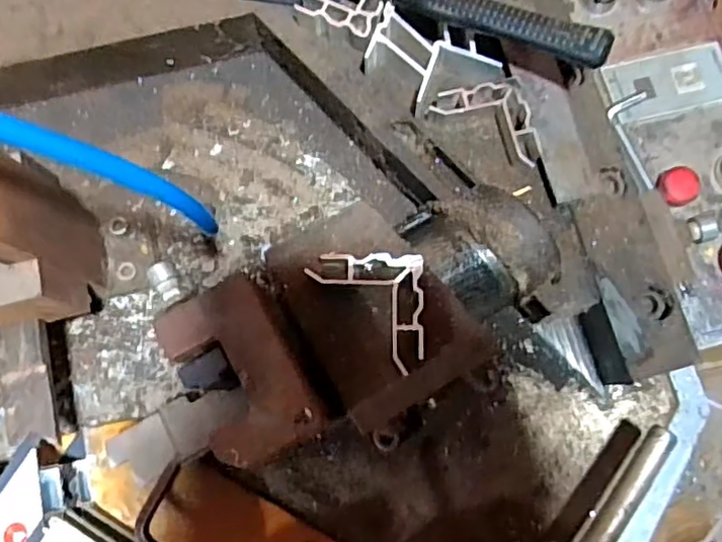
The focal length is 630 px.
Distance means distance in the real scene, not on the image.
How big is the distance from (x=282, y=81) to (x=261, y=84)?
0.015 m

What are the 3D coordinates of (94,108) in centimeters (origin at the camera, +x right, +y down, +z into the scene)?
(-19.2, -11.7, 45.5)

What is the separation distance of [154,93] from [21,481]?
268 millimetres

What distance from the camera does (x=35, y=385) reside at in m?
0.346

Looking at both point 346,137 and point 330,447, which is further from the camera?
point 346,137

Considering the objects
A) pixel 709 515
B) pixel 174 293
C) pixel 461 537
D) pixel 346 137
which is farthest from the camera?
pixel 709 515

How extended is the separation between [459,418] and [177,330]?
195mm

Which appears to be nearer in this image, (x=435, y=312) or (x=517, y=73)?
(x=435, y=312)

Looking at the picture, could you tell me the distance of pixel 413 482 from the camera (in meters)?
0.394

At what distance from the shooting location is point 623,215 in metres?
0.377

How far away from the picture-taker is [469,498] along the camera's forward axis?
392mm

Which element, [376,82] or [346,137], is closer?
[376,82]

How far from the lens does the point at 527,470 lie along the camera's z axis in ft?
1.290

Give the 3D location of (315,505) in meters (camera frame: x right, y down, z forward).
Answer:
(-0.028, 0.144, 0.393)

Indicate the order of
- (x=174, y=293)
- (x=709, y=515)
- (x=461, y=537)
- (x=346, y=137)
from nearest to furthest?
1. (x=174, y=293)
2. (x=461, y=537)
3. (x=346, y=137)
4. (x=709, y=515)

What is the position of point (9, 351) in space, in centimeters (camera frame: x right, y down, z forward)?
(-18.9, 4.3, 34.8)

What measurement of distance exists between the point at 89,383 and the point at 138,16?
0.792 feet

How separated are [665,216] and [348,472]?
25.5 centimetres

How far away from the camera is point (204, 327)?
290mm

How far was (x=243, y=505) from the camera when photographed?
0.391 meters

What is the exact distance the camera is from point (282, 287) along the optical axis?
326 millimetres

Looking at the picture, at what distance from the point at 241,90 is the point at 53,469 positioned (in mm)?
274

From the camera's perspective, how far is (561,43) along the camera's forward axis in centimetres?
34.7
